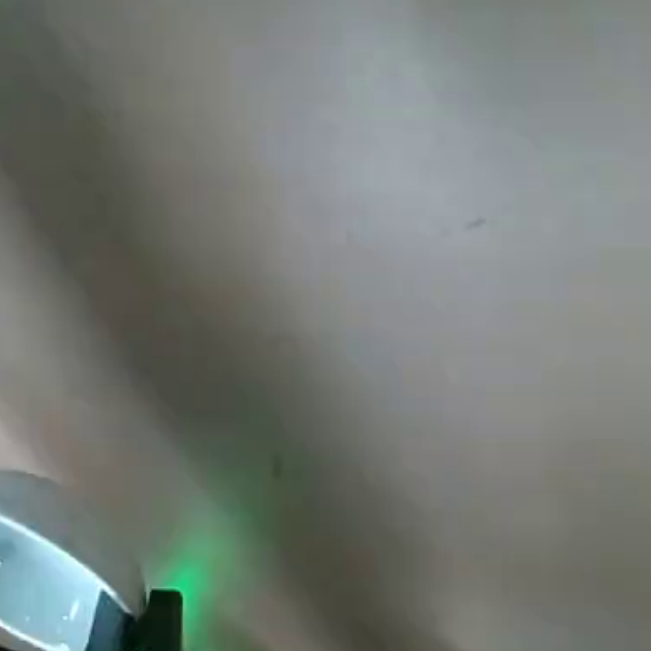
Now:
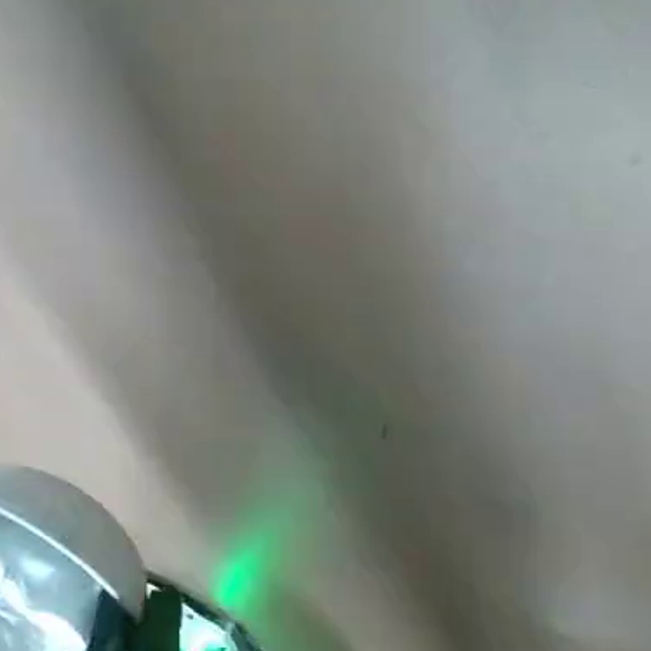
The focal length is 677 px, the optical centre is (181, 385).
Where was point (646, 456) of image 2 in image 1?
[497, 487]
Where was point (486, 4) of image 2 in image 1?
[294, 98]
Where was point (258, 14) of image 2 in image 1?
[101, 100]
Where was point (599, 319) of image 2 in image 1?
[437, 368]
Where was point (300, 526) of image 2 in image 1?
[214, 556]
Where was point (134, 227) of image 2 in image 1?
[22, 286]
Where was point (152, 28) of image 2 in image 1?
[10, 110]
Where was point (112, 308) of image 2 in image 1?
[13, 359]
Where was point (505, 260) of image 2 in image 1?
[349, 317]
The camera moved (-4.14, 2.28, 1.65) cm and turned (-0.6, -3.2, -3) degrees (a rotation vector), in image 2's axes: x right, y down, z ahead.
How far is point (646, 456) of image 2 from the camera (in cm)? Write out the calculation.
Match in image 1: (497, 487)
Lens distortion: small
With the camera's turn undone = (497, 487) rotated by (0.6, 3.2, 3) degrees = (538, 500)
Shift in x = 538 - 646 = -108 px
Pixels from centre = 538 - 181 = 357 px
Depth = (focal length × move right - pixels from centre × move ahead) / shift = (677 × (-4.14) - 357 × 1.65) / (-108) = (-2802.78 - 589.05) / (-108) = -3391.83 / (-108) = 31.4 cm
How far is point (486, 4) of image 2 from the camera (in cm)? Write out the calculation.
Match in image 1: (294, 98)
Lens distortion: small
With the camera's turn undone = (294, 98) rotated by (0.6, 3.2, 3) degrees = (349, 94)
Shift in x = 349 - 486 = -137 px
Pixels from centre = 349 - 181 = 168 px
Depth = (focal length × move right - pixels from centre × move ahead) / shift = (677 × (-4.14) - 168 × 1.65) / (-137) = (-2802.78 - 277.2) / (-137) = -3079.98 / (-137) = 22.5 cm
